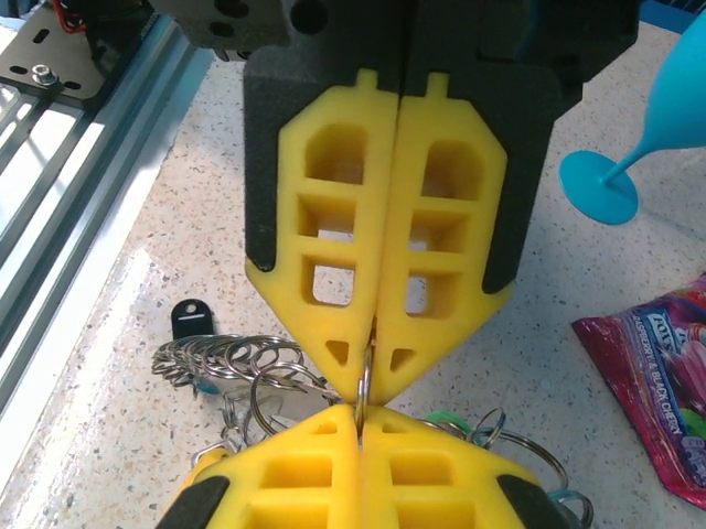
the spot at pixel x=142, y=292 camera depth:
0.251 meters
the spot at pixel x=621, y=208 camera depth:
0.359 meters
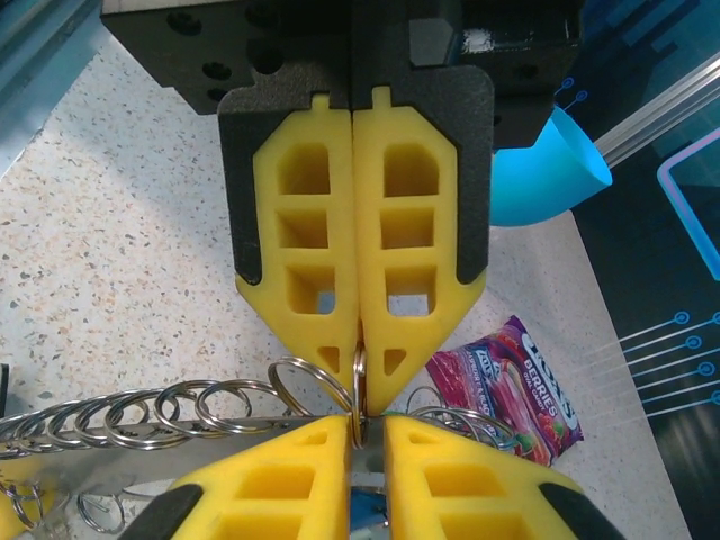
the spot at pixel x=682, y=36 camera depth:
0.619 meters
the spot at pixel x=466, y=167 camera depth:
0.081 meters
